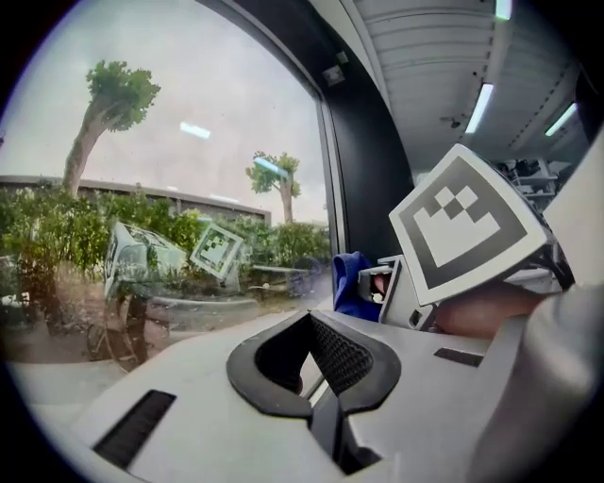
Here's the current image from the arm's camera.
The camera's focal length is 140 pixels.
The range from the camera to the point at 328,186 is 251 millimeters.
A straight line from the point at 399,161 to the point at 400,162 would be 2 millimeters long.
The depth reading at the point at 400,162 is 199 millimeters.
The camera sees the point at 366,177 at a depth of 228 millimeters.
